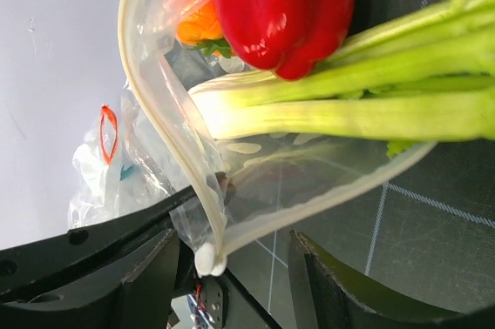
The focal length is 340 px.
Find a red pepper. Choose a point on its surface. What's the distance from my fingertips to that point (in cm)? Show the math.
Where the fingertips would meet: at (231, 239), depth ≈ 14.9 cm
Red pepper: at (282, 30), depth ≈ 16.0 cm
Ahead = object depth - fingertip depth = 16.0 - 14.9 = 1.1 cm
Right of the fingertips ≈ 2.4 cm
Down from the fingertips ≈ -9.7 cm
Distance = √(ahead² + right² + down²) = √(1.1² + 2.4² + (-9.7)²) = 10.1 cm
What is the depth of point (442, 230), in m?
0.175
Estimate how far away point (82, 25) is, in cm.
59.1
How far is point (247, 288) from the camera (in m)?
0.391
